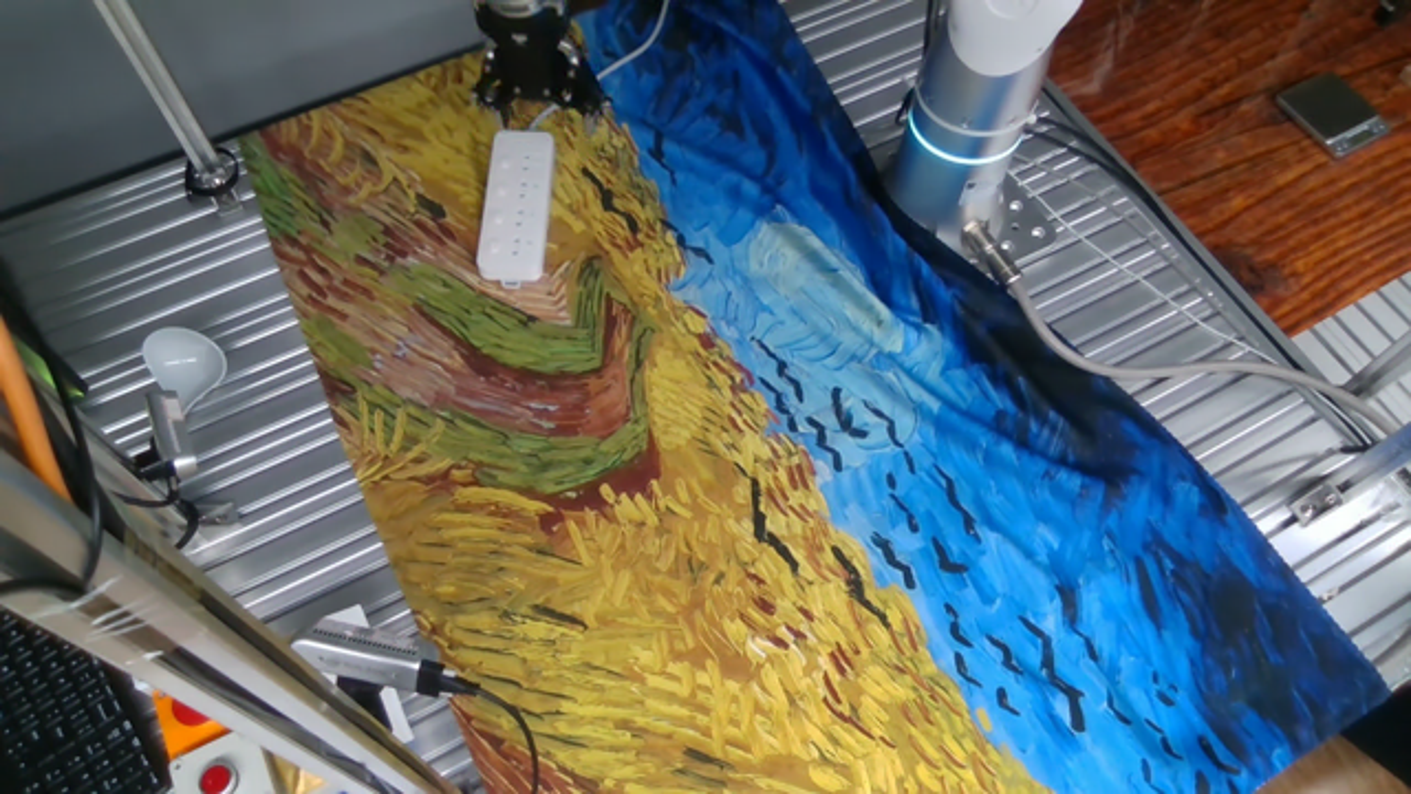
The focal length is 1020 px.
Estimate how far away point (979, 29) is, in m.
0.933
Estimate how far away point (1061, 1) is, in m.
0.882
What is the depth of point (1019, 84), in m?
0.987
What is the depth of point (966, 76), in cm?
98.8
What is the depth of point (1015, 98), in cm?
100.3
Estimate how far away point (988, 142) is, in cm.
105.6
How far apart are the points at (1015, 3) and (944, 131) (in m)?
0.178
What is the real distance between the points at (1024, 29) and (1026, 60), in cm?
4.5
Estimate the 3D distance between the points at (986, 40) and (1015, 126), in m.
0.132
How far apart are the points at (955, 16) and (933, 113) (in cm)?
12.9
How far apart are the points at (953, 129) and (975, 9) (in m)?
0.151
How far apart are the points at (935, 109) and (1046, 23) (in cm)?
16.0
